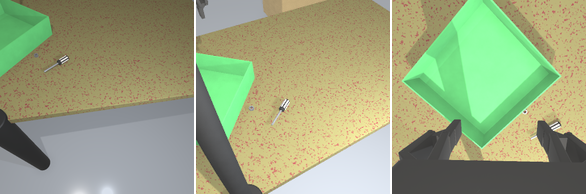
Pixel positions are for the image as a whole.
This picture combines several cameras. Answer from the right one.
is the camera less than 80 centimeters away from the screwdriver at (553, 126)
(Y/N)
Y
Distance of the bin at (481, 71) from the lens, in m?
0.479
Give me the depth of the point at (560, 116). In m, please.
0.504
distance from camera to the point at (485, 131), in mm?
531
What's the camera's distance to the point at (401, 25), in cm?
46.2
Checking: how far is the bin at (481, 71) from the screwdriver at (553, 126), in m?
0.310
